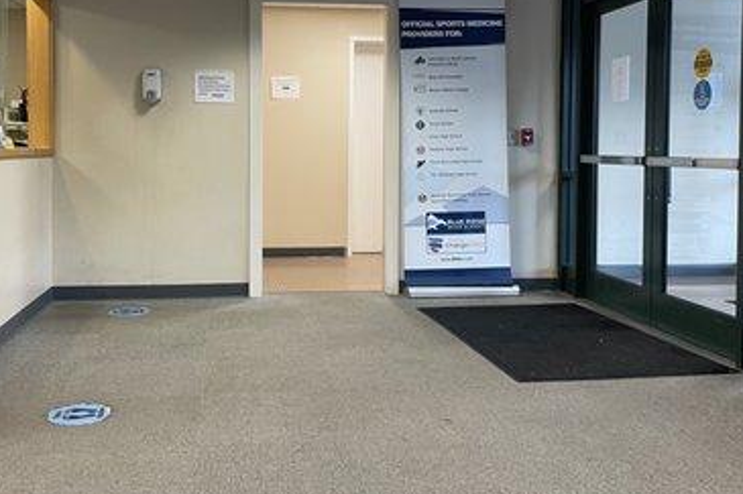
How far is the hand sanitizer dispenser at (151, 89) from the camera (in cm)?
524.2
